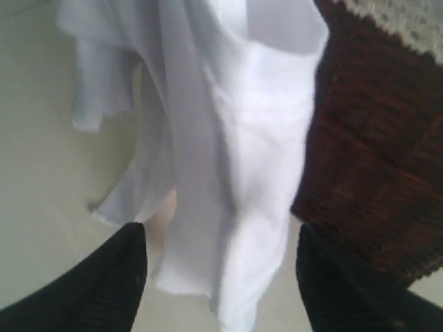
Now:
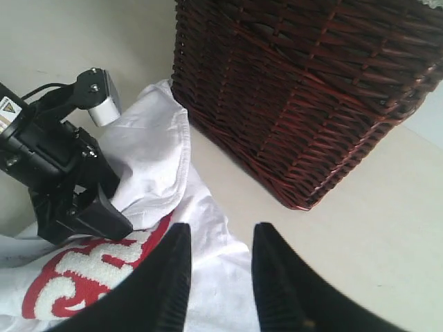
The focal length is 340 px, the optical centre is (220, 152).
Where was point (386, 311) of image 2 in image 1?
out of view
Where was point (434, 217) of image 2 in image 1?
out of view
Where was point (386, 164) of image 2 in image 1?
out of view
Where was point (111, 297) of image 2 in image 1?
on the gripper
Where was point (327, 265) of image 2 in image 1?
out of view
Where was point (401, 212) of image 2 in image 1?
out of view
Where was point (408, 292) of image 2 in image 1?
out of view
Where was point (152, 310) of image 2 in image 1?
on the gripper
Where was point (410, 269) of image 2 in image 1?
out of view
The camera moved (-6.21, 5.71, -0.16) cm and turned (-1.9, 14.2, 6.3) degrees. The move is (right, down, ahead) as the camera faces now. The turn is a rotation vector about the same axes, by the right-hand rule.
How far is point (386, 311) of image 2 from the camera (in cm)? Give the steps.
In image 1: out of view, so can't triangulate
Depth ≈ 42.3 cm
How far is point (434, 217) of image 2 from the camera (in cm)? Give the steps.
In image 1: out of view, so can't triangulate
Depth ≈ 52.0 cm
